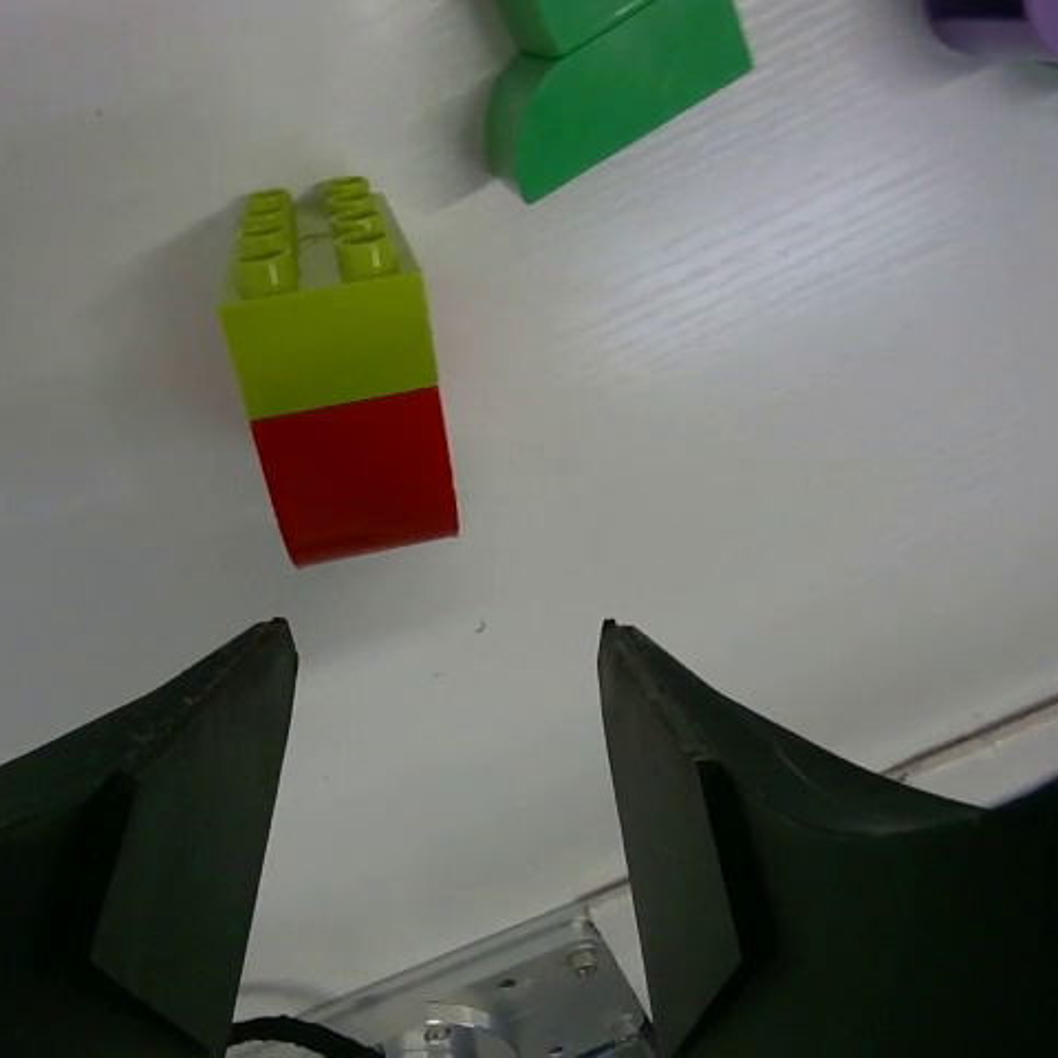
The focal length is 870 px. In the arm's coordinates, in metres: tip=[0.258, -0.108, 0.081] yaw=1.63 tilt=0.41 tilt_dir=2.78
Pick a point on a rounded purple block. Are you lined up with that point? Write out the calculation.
Rounded purple block: pixel (1030, 38)
Spot straight below the gripper: (398, 459)
Gap right in the image: about 0.123 m
Gap up in the image: about 0.092 m
Image right, in the arm's axes = (cos(yaw), sin(yaw)) = (cos(1.63), sin(1.63)) = (-0.059, 0.998)
Image up, in the arm's axes = (-sin(yaw), cos(yaw)) = (-0.998, -0.059)
Move = gap right * image right + gap up * image up = 0.123 * (-0.059, 0.998) + 0.092 * (-0.998, -0.059) = (-0.099, 0.117) m
Target = tip + move = (0.258, -0.108) + (-0.099, 0.117) = (0.159, 0.009) m
Length of the move = sqrt((-0.099)^2 + 0.117^2) = 0.153 m
Lined up (within 0.02 m)? 0.153 >= 0.02, so no
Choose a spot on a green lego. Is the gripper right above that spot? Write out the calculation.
Green lego: pixel (325, 314)
Spot straight below the gripper: (398, 459)
Gap right in the image: about -0.015 m
Gap up in the image: about 0.053 m
Image right, in the arm's axes = (cos(yaw), sin(yaw)) = (cos(1.63), sin(1.63)) = (-0.059, 0.998)
Image up, in the arm's axes = (-sin(yaw), cos(yaw)) = (-0.998, -0.059)
Move = gap right * image right + gap up * image up = -0.015 * (-0.059, 0.998) + 0.053 * (-0.998, -0.059) = (-0.052, -0.018) m
Target = tip + move = (0.258, -0.108) + (-0.052, -0.018) = (0.206, -0.126) m
Length of the move = sqrt((-0.052)^2 + (-0.018)^2) = 0.055 m
Lined up (within 0.02 m)? 0.055 >= 0.02, so no
